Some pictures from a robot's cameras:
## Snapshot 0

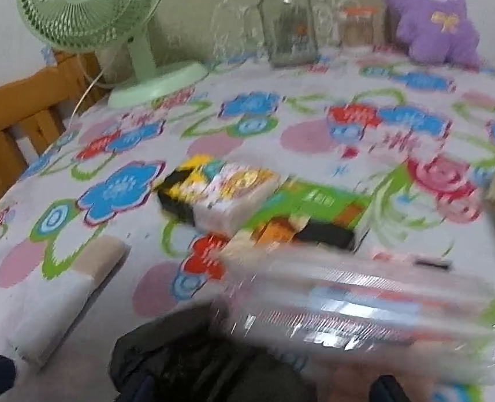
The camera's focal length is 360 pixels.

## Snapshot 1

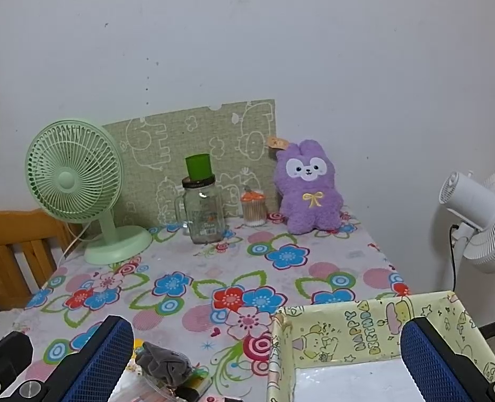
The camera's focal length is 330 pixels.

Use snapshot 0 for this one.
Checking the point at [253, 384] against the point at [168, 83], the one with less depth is the point at [253, 384].
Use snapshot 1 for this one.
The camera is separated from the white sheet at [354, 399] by 28 cm.
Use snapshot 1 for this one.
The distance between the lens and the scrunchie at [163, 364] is 29 cm.
